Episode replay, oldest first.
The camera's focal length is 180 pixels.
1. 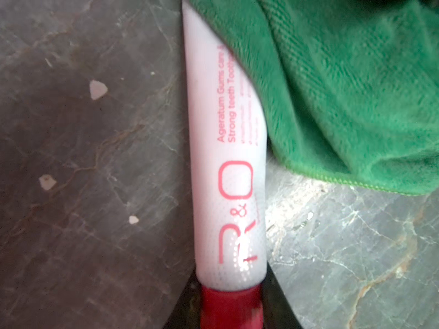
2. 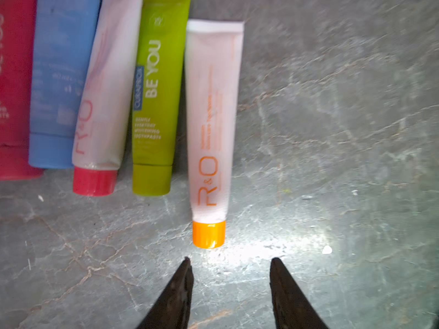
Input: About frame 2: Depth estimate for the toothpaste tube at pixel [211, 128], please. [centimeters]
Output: 15 cm.
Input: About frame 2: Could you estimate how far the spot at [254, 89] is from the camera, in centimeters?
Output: 16 cm.
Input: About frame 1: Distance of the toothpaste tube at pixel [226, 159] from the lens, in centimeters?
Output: 7 cm.
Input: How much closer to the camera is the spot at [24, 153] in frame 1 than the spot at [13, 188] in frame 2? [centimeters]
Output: 8 cm.
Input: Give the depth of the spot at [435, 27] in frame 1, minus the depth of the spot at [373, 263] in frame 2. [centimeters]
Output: -11 cm.
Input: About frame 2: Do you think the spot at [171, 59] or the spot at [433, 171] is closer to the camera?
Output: The spot at [171, 59].
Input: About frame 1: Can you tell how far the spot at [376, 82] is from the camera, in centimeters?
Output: 7 cm.
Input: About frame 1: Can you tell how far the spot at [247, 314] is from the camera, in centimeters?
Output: 7 cm.
